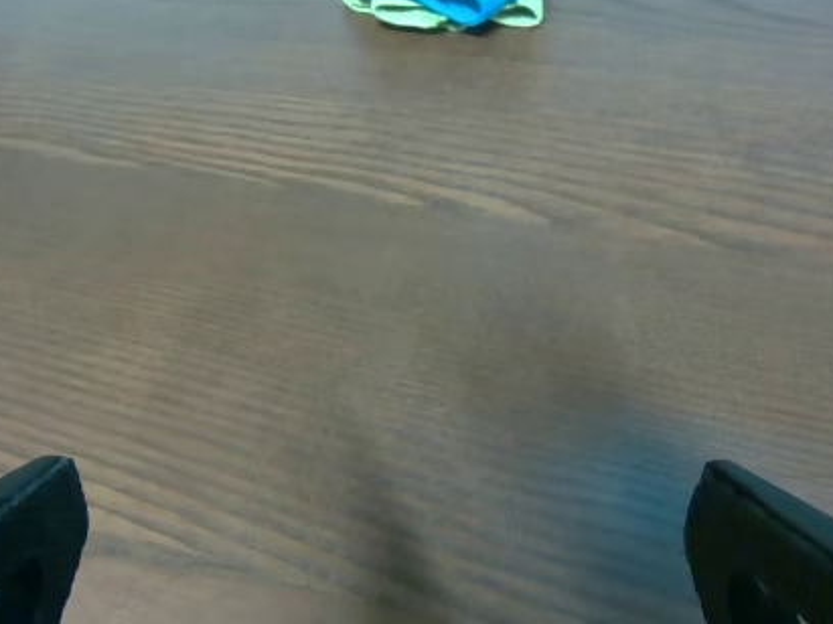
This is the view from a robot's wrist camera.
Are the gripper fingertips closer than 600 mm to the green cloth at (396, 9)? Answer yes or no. Yes.
